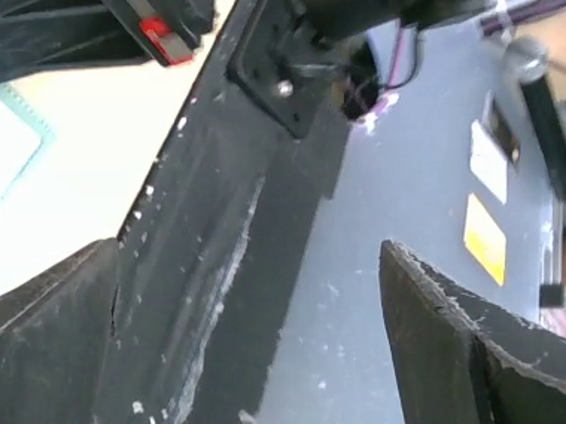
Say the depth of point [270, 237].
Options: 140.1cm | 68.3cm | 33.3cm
33.3cm
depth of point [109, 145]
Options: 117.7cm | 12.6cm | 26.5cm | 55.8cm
26.5cm
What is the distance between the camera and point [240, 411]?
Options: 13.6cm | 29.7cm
29.7cm
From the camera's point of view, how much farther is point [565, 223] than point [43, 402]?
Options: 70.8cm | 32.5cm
70.8cm
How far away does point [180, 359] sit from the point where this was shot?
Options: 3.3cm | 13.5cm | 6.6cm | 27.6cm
27.6cm
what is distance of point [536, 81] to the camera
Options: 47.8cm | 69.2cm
69.2cm
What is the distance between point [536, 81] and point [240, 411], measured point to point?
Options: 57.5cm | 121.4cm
57.5cm
